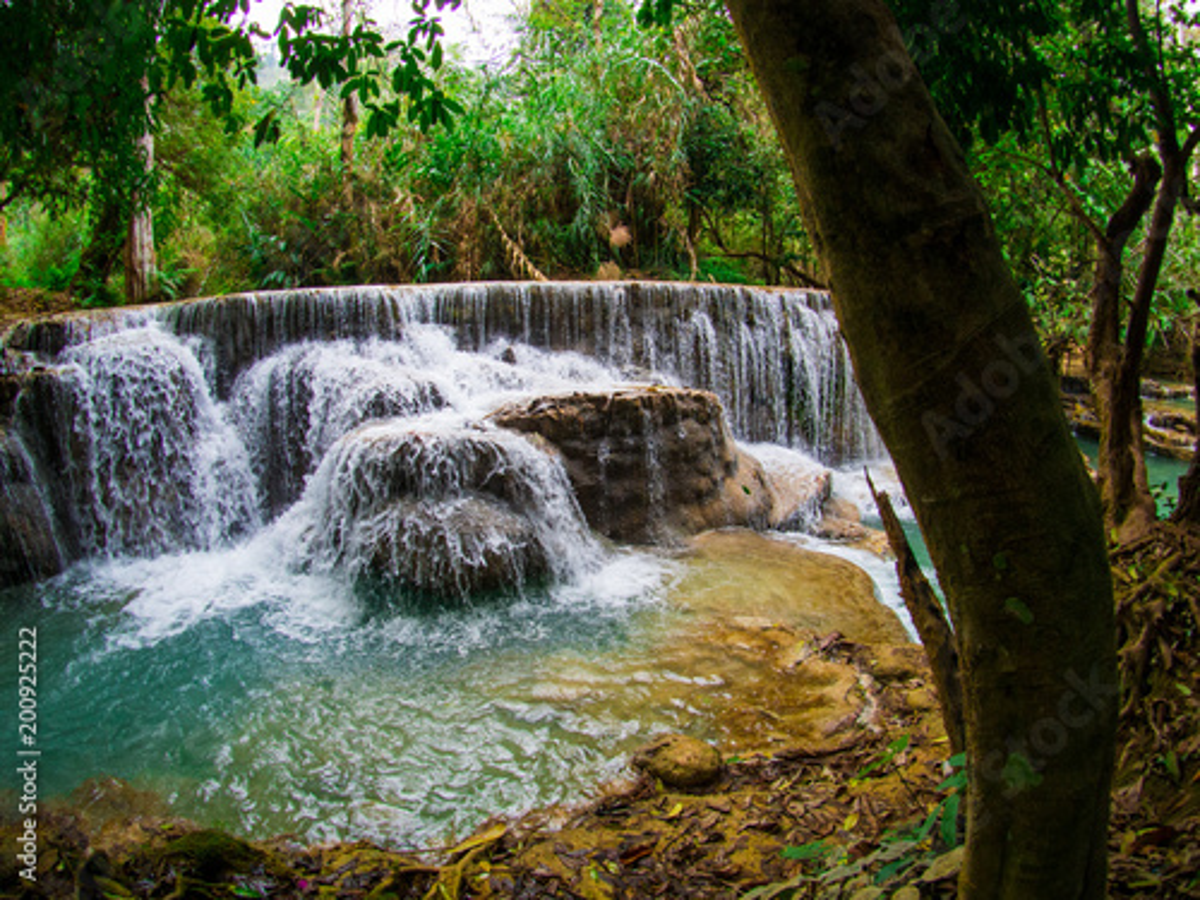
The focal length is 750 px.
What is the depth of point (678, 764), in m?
3.10
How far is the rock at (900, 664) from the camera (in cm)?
399.9
